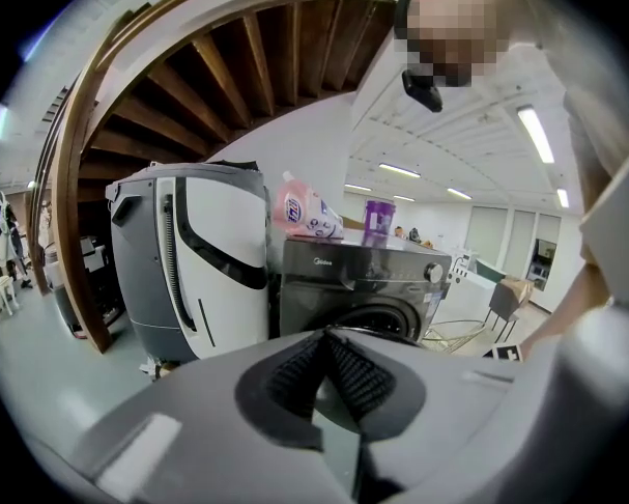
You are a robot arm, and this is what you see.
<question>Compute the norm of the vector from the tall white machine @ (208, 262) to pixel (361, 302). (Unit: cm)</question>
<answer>roughly 51.7 centimetres</answer>
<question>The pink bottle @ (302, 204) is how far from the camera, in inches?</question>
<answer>roughly 15.7 inches</answer>
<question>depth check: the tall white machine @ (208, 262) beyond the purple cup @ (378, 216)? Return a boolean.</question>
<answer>false</answer>
